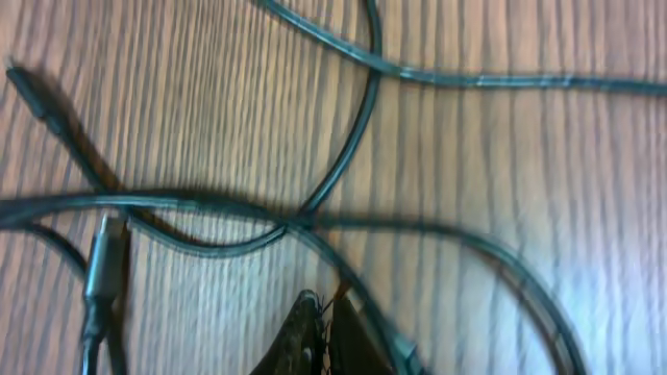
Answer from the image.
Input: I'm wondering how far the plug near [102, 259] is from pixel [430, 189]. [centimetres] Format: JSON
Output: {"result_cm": 12.5}
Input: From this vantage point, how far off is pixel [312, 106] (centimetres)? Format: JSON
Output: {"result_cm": 13.1}
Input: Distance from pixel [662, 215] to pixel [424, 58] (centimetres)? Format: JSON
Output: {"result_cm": 10.1}
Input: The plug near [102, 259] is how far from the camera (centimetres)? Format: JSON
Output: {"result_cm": 12.5}
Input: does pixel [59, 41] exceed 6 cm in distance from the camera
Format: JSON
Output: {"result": true}
